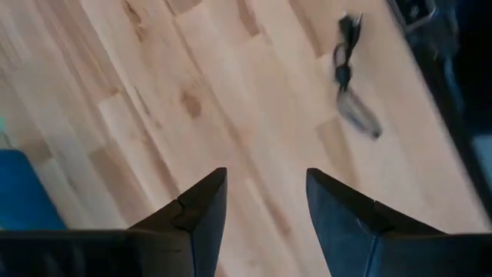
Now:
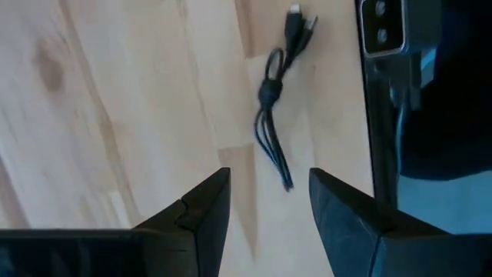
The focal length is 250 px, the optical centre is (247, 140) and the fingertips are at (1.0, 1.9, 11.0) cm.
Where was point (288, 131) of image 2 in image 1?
[362, 99]
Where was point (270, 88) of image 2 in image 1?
[343, 69]
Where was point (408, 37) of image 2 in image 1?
[435, 4]
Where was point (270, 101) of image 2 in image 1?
[346, 79]
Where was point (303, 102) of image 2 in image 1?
[368, 77]
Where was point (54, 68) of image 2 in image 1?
[193, 102]
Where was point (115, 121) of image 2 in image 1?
[239, 127]
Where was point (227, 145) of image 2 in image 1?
[319, 123]
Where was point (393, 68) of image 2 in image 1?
[429, 29]
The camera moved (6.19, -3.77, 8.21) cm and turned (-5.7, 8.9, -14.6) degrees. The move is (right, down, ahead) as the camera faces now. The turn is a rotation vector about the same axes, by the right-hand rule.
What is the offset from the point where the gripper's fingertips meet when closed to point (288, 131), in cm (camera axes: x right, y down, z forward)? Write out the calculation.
Same point in image 1: (362, 99)
Lens distortion: small
With the camera's turn undone = (362, 99) rotated by (5.7, -8.9, 14.6) degrees = (329, 101)
Parallax in x = 329 - 288 = 41 px
Pixels from centre = 329 - 247 = 82 px
Depth = (focal length × move right - pixels from centre × move ahead) / parallax = (250 × 6.19 - 82 × 8.21) / 41 = (1547.5 - 673.22) / 41 = 874.28 / 41 = 21.3 cm
Right of the camera = (x - centre x) × depth / focal length = (288 - 247) × 21.3 / 250 = 3.5 cm
Down from the camera = (y - centre y) × depth / focal length = (131 - 140) × 21.3 / 250 = -0.8 cm
From the fingertips = (right, down, depth) - fingertips = (3.5, -0.8, 21.3) - (1.0, 1.9, 11.0) = (2.5, -2.7, 10.3) cm
Between the fingers? no
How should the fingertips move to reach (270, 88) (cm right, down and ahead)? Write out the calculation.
Same point in image 1: (343, 69)
Lens distortion: small
With the camera's turn undone = (343, 69) rotated by (5.7, -8.9, 14.6) degrees = (320, 67)
Parallax in x = 320 - 270 = 50 px
Pixels from centre = 320 - 247 = 73 px
Depth = (focal length × move right - pixels from centre × move ahead) / parallax = (250 × 6.19 - 73 × 8.21) / 50 = (1547.5 - 599.33) / 50 = 948.17 / 50 = 19.0 cm
Right of the camera = (x - centre x) × depth / focal length = (270 - 247) × 19.0 / 250 = 1.7 cm
Down from the camera = (y - centre y) × depth / focal length = (88 - 140) × 19.0 / 250 = -4.0 cm
From the fingertips = (right, down, depth) - fingertips = (1.7, -4.0, 19.0) - (1.0, 1.9, 11.0) = (0.7, -5.9, 8.0) cm
Between the fingers? no
